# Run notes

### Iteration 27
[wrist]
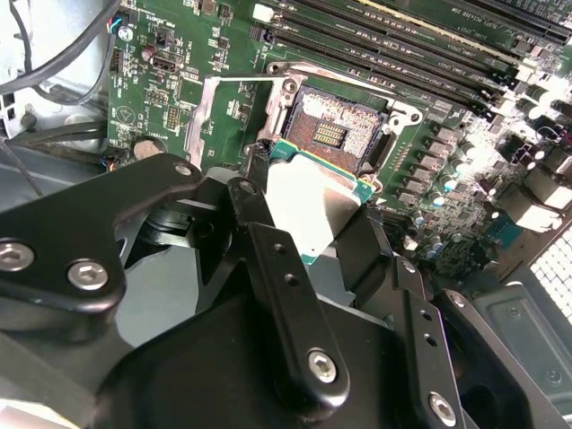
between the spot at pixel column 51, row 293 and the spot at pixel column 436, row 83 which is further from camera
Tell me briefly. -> The spot at pixel column 436, row 83 is the farther one.
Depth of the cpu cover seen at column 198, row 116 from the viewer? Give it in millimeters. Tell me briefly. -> It's roughly 173 millimeters from the lens.
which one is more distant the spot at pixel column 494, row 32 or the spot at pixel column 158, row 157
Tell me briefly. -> That would be the spot at pixel column 494, row 32.
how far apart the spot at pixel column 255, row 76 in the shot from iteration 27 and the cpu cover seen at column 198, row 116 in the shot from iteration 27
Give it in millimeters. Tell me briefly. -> Looks like 58 millimeters.

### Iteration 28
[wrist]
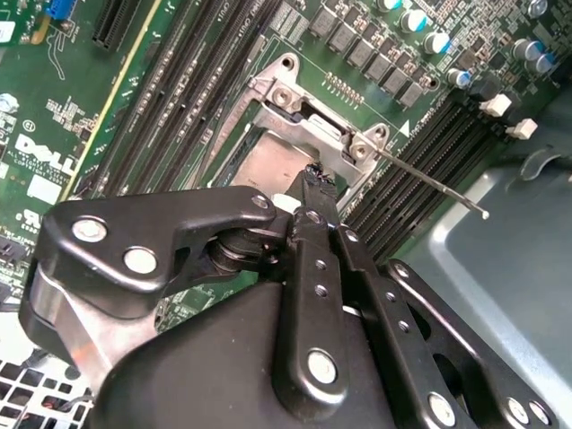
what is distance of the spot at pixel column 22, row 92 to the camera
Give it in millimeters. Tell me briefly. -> It's about 152 millimeters away.
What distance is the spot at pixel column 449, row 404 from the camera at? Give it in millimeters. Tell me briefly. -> Looks like 68 millimeters.
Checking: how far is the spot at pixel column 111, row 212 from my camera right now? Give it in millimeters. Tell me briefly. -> 77 millimeters.

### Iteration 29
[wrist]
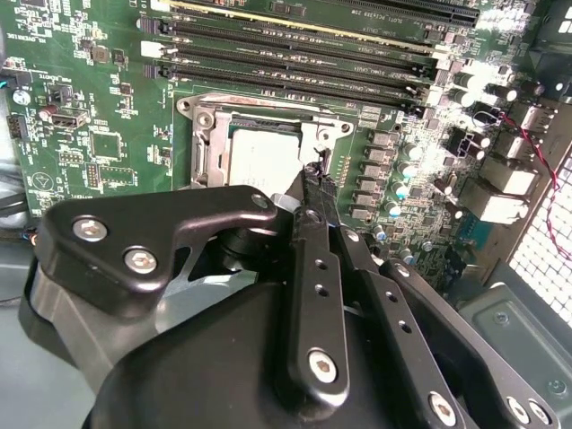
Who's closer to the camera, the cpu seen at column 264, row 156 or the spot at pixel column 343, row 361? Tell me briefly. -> The closer one is the spot at pixel column 343, row 361.
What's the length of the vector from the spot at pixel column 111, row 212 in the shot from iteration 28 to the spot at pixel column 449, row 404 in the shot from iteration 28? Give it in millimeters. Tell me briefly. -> Looks like 79 millimeters.
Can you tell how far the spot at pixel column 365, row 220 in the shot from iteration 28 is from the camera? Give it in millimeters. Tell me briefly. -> 197 millimeters or so.

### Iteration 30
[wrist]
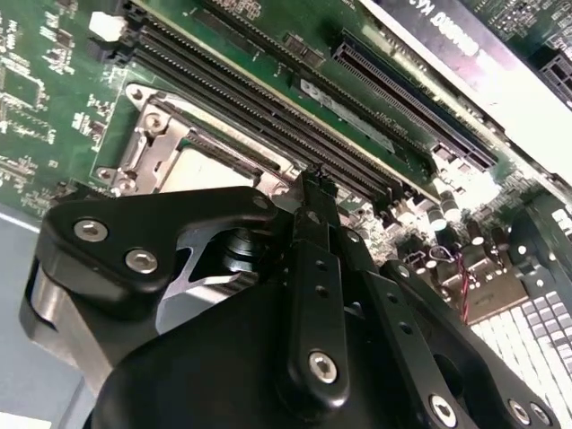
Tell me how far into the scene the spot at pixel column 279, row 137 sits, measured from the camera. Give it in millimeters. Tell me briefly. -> I'd say 162 millimeters.
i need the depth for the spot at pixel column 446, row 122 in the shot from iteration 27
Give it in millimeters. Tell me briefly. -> It's roughly 229 millimeters from the lens.
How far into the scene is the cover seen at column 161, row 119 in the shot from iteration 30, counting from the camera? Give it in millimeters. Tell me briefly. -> Looks like 157 millimeters.
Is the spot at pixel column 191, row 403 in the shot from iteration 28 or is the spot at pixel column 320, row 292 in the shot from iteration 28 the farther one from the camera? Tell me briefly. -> Farther: the spot at pixel column 320, row 292 in the shot from iteration 28
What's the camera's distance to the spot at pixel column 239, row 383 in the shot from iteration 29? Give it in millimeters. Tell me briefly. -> It's about 62 millimeters away.
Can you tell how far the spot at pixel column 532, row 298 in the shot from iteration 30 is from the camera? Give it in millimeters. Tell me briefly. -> Close to 180 millimeters.
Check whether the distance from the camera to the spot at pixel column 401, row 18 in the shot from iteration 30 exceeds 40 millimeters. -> yep
